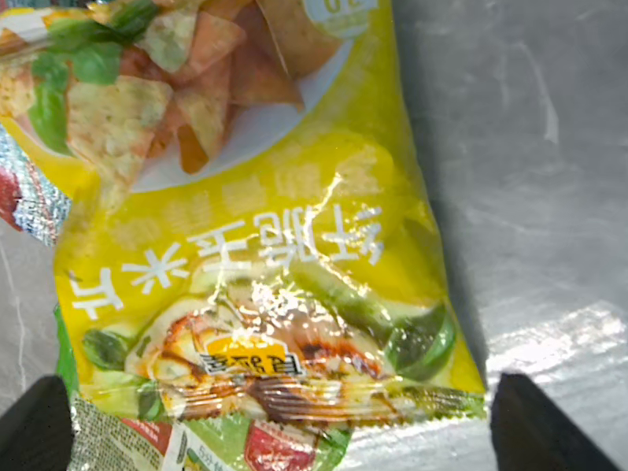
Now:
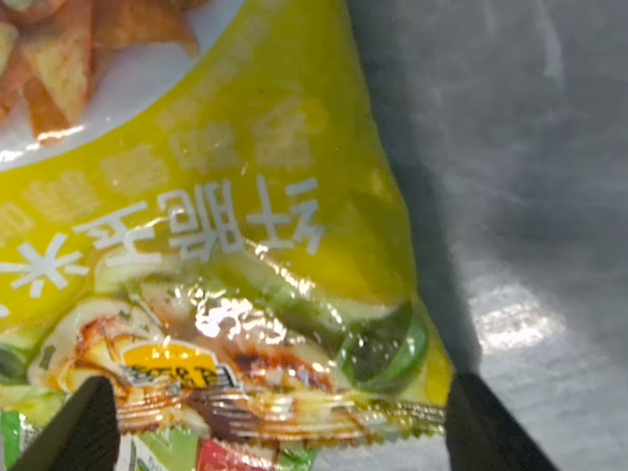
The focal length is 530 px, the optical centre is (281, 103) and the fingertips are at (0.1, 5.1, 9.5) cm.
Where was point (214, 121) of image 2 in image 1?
[309, 162]
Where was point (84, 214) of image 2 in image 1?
[199, 228]
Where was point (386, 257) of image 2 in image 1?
[427, 269]
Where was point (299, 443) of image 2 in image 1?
[343, 424]
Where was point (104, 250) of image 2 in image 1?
[204, 257]
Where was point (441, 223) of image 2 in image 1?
[463, 246]
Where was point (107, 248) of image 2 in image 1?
[207, 256]
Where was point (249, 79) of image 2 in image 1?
[340, 131]
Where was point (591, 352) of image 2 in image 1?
[575, 348]
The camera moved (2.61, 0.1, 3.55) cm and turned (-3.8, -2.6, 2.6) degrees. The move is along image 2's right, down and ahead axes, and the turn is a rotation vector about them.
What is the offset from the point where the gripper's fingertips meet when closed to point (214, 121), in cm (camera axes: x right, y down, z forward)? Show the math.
Match in image 1: (309, 162)
Lens distortion: small
Corrected for the turn = (309, 162) rotated by (3.8, 2.6, -2.6) degrees = (335, 125)
Parallax in x = 335 - 214 = 121 px
Pixels from centre = 335 - 281 = 54 px
Depth = (focal length · move right - pixels from centre · move ahead) / parallax = (530 · 2.61 - 54 · 3.55) / 121 = (1383.3 - 191.7) / 121 = 1191.6 / 121 = 9.8 cm
Right of the camera = (x - centre x) · depth / focal length = (214 - 281) · 9.8 / 530 = -1.2 cm
Down from the camera = (y - centre y) · depth / focal length = (121 - 103) · 9.8 / 530 = 0.3 cm
Offset = (right, down, depth) - fingertips = (-1.2, 0.3, 9.8) - (0.1, 5.1, 9.5) = (-1.3, -4.8, 0.3) cm
Would closing now pinch that exact spot? no
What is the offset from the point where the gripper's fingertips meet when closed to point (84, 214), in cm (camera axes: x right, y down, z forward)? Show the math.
Match in image 1: (199, 228)
Lens distortion: small
Corrected for the turn = (199, 228) rotated by (3.8, 2.6, -2.6) degrees = (229, 194)
Parallax in x = 229 - 84 = 145 px
Pixels from centre = 229 - 281 = -52 px
Depth = (focal length · move right - pixels from centre · move ahead) / parallax = (530 · 2.61 - (-52) · 3.55) / 145 = (1383.3 - (-184.6)) / 145 = 1567.9 / 145 = 10.8 cm
Right of the camera ≈ -4.0 cm
Down from the camera ≈ 2.1 cm
Offset = (right, down, depth) - fingertips = (-4.0, 2.1, 10.8) - (0.1, 5.1, 9.5) = (-4.1, -3.0, 1.3) cm
Would closing now pinch that exact spot? no
